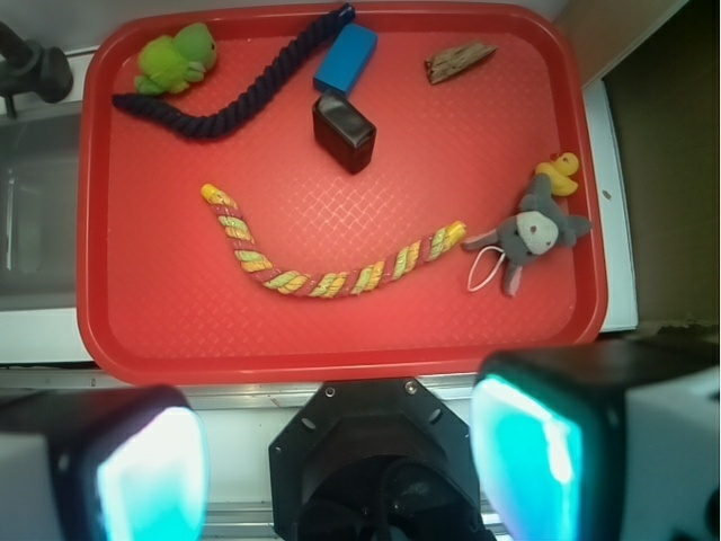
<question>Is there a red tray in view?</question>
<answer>yes</answer>
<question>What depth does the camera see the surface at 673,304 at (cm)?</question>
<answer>27.0cm</answer>
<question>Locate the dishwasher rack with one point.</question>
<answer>dishwasher rack not found</answer>
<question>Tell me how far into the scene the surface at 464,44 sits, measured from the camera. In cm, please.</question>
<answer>30.1cm</answer>
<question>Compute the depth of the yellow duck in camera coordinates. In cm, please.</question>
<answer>28.7cm</answer>
